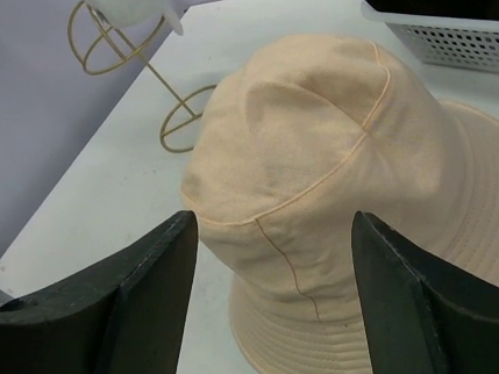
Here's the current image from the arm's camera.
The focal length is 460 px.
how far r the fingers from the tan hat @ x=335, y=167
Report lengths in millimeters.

92 mm.

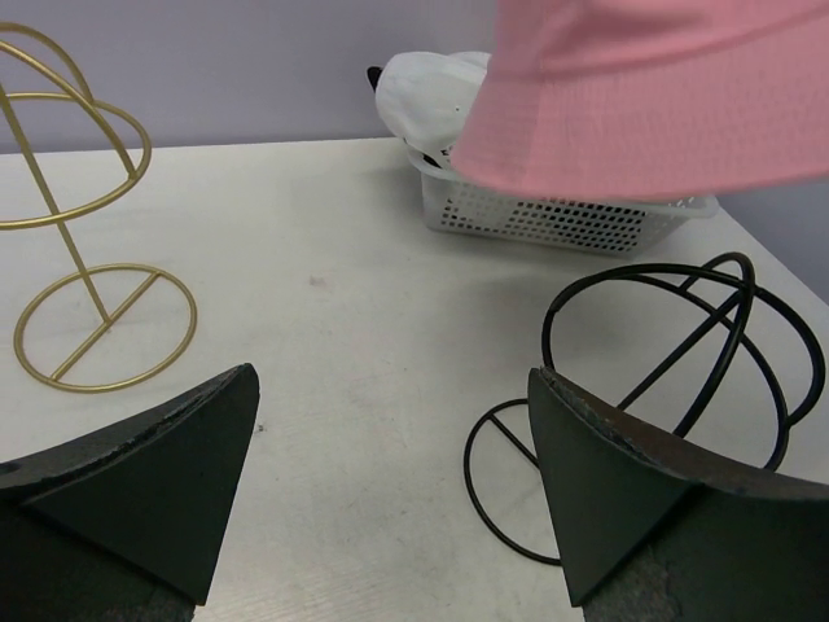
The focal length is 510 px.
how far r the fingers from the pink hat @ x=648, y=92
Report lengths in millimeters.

170 mm.

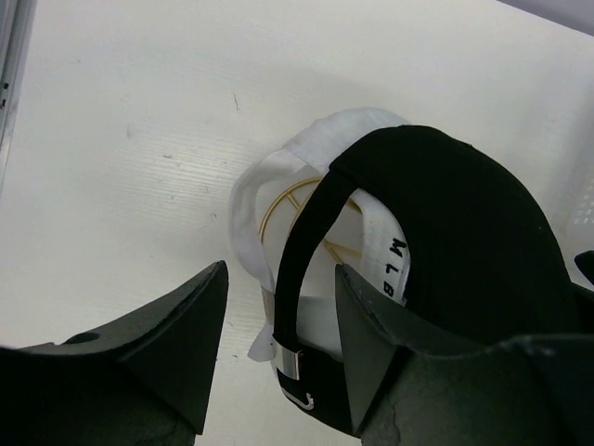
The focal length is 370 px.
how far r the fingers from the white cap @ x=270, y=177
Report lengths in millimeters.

48 mm.

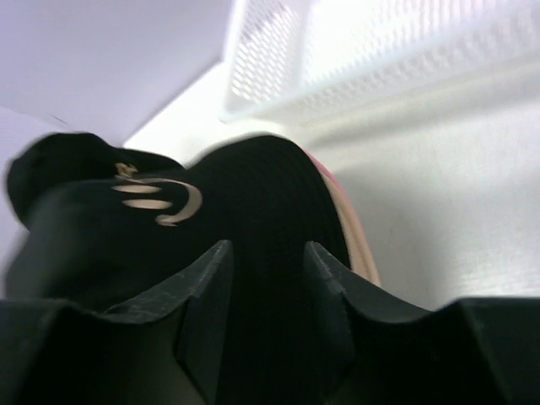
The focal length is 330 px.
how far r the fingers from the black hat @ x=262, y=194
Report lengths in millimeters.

75 mm.

